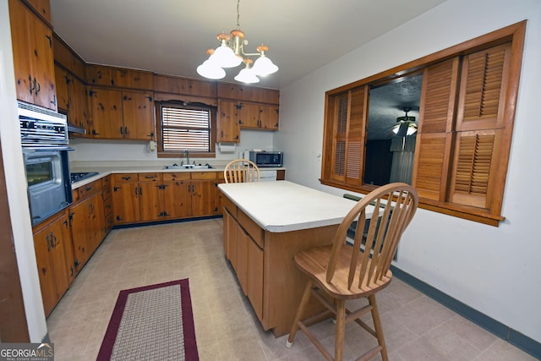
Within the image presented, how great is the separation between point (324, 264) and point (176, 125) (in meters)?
3.73

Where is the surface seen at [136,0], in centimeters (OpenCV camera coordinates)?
(-108, -145, 180)

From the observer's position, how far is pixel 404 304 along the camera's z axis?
1819mm

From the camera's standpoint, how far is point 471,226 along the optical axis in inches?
65.7

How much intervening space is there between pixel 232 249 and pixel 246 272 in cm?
47

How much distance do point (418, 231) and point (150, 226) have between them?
355 centimetres

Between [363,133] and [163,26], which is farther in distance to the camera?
[363,133]

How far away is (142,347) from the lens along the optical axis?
4.50 feet

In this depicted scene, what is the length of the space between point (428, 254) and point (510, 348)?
69 centimetres

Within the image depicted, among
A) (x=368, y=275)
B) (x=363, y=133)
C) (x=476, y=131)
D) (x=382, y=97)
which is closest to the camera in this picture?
(x=368, y=275)

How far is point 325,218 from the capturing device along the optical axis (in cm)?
123

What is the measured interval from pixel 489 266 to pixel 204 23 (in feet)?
10.1

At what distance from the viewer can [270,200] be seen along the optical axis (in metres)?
1.62

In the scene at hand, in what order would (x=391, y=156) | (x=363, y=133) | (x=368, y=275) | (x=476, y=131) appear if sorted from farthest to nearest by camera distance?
(x=391, y=156) > (x=363, y=133) > (x=476, y=131) > (x=368, y=275)

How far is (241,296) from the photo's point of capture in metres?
1.88

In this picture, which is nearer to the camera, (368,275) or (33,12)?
(368,275)

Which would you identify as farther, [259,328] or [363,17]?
[363,17]

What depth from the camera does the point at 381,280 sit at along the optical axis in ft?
3.76

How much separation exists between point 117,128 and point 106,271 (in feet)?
7.29

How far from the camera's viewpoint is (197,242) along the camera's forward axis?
2922 millimetres

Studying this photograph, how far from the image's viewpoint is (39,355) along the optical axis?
1.28m

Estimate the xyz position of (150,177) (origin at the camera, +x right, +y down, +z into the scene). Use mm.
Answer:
(-1824, -51, 3387)

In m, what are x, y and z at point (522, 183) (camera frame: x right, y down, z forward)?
(1.59, 0.02, 1.41)
